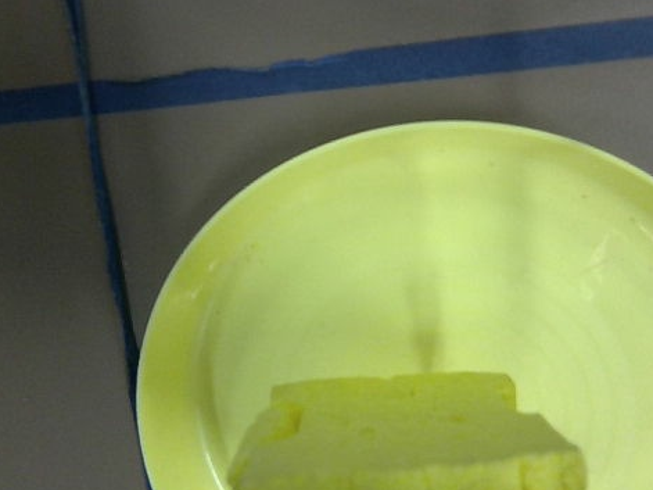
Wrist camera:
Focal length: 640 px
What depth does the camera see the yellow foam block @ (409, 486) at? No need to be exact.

approx. 11 cm

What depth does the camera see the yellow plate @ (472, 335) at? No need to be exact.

approx. 20 cm

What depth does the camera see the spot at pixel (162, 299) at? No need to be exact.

approx. 21 cm

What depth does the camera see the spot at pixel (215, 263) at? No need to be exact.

approx. 21 cm

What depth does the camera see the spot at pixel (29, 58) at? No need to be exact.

approx. 21 cm

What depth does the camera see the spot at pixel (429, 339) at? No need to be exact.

approx. 20 cm

